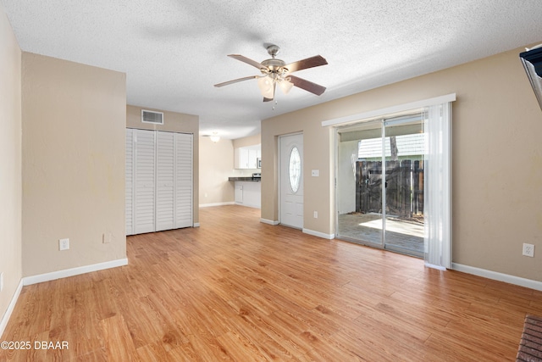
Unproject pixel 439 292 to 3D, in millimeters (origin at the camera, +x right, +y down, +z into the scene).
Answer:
(1673, 1104, 2477)

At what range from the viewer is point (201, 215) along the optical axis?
6.93 metres

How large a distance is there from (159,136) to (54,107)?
2240mm

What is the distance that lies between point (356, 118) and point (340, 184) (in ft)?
3.96

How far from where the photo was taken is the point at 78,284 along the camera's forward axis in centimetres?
266

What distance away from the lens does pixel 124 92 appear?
127 inches

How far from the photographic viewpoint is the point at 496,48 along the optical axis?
103 inches

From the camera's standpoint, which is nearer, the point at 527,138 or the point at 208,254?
the point at 527,138

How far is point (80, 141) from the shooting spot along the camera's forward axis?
2938 millimetres

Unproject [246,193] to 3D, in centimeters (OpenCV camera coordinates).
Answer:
(-85, 45, 876)

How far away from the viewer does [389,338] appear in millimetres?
1777

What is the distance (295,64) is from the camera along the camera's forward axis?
2.32 m

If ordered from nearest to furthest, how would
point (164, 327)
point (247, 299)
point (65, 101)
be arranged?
point (164, 327)
point (247, 299)
point (65, 101)

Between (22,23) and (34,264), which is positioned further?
(34,264)

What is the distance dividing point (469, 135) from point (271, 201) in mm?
3833

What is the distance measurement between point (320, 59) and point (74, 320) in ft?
9.65

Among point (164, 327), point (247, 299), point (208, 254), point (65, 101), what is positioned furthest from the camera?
point (208, 254)

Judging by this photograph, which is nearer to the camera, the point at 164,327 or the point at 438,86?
the point at 164,327

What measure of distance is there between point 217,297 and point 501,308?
8.30 ft

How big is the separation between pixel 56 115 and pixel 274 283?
3067 millimetres

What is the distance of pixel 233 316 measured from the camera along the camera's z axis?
2051 mm

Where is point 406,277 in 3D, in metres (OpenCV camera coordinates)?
(1.54, 1.10, 2.83)

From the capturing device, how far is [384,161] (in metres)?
3.88
